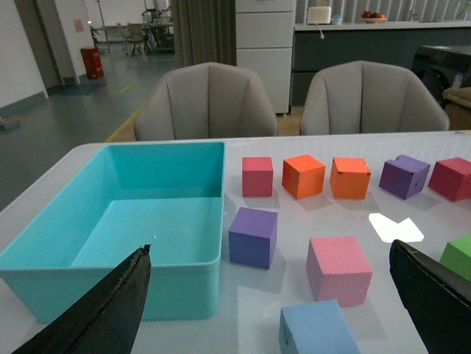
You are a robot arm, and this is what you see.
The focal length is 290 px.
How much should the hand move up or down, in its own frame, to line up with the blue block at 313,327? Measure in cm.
18.6 centimeters down

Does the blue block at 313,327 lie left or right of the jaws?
right

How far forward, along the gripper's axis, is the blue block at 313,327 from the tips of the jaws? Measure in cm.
9.1 centimeters

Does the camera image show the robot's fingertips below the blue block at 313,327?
no

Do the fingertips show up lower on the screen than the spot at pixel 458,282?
no

